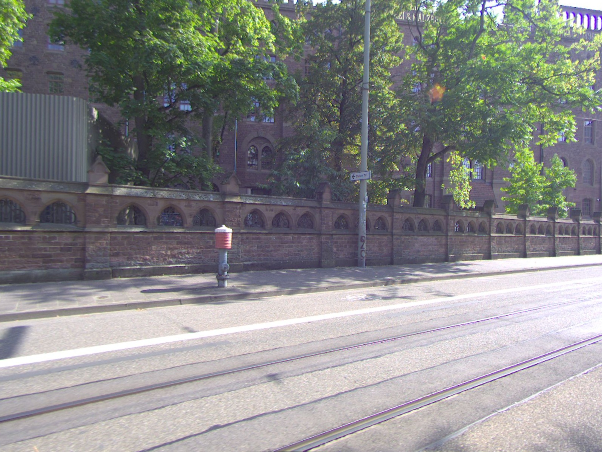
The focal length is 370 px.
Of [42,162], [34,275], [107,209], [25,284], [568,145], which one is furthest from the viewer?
[568,145]

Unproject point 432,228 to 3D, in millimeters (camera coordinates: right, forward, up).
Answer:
(5793, 16453, -90)

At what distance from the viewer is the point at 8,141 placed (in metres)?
9.42

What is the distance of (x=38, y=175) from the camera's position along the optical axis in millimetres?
9508

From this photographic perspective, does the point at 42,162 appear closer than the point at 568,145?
Yes

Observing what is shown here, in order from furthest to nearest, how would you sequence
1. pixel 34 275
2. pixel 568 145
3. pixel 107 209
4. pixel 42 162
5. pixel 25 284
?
pixel 568 145, pixel 42 162, pixel 107 209, pixel 34 275, pixel 25 284

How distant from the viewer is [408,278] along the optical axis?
451 inches

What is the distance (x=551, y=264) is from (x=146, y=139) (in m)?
17.7

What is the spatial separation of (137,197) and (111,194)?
599 mm

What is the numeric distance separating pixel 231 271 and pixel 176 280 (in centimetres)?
184

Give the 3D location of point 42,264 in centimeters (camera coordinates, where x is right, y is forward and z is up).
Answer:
(-580, 817, -84)

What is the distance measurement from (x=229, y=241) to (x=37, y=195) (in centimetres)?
468

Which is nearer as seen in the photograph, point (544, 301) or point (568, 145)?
point (544, 301)

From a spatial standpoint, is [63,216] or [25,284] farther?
[63,216]

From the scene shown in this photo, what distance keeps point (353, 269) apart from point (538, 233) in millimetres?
15367

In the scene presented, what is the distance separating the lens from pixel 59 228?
832 centimetres

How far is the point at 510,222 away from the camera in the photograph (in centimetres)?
2001

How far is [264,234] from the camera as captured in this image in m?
11.5

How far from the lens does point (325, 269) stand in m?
11.9

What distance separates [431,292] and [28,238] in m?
9.33

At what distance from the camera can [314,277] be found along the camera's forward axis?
10206 mm

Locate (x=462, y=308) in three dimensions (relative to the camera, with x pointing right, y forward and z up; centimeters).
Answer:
(307, 711, -150)

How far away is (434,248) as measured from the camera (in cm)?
1629
